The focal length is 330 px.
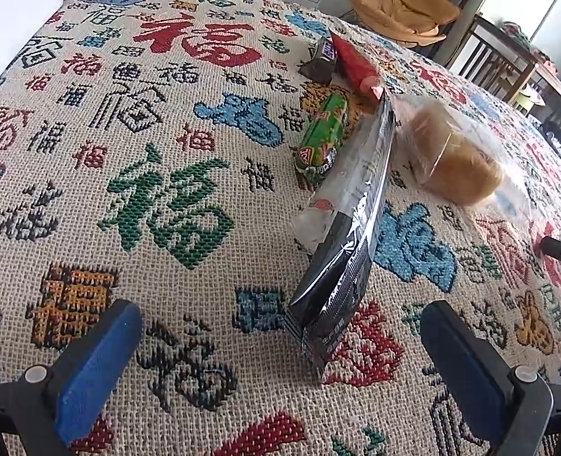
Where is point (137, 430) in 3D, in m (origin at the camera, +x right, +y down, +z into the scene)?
(-0.047, 0.068, 0.087)

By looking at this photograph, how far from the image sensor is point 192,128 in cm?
18.4

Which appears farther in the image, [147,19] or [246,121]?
[147,19]

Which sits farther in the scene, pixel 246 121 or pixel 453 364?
pixel 246 121

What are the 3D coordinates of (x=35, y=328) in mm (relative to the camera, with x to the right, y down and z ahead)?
(-89, 38, 92)

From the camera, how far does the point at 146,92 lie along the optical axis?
0.189m

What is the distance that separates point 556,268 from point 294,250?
11.99 inches

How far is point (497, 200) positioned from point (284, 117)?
0.225 metres

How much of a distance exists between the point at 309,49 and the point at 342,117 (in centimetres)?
17.9

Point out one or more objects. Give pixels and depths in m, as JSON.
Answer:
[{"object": "tabletop", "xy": [179, 140], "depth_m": 0.173}]

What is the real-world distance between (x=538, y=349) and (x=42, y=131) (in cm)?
34.8

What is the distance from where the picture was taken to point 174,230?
0.140m

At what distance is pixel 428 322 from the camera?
9.9 cm

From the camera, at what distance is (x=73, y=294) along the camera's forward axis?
0.106 metres

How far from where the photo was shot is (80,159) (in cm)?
14.2

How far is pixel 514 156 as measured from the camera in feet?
1.309

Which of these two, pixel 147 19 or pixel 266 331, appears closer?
pixel 266 331

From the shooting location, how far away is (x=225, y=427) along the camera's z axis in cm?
9.8
